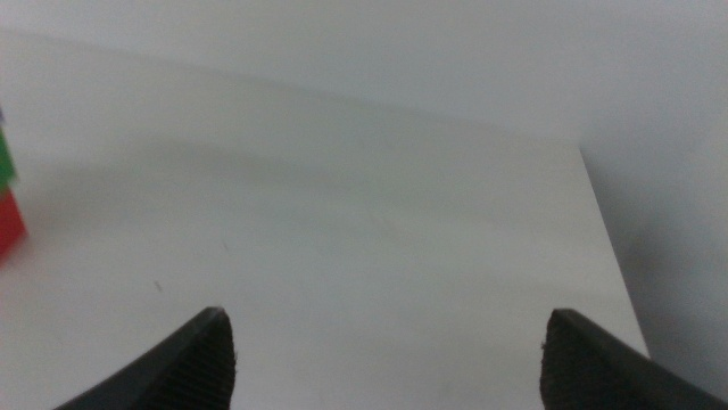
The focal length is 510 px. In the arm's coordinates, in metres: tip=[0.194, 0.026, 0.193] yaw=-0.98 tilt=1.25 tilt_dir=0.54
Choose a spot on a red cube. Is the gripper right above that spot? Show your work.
Red cube: pixel (9, 226)
Going straight down, the gripper lands: below the image
Gap right in the image ≈ -0.229 m
Gap up in the image ≈ 0.196 m
Image right, in the arm's axes = (cos(yaw), sin(yaw)) = (cos(-0.98), sin(-0.98)) = (0.557, -0.830)
Image up, in the arm's axes = (-sin(yaw), cos(yaw)) = (0.830, 0.557)
Move = gap right × image right + gap up × image up = -0.229 × (0.557, -0.830) + 0.196 × (0.830, 0.557) = (0.035, 0.299) m
Target = tip + move = (0.194, 0.026) + (0.035, 0.299) = (0.229, 0.325) m
Distance to move = √(0.035² + 0.299²) = 0.301 m
Lined up (within 0.02 m)? 0.301 ≥ 0.02, so no
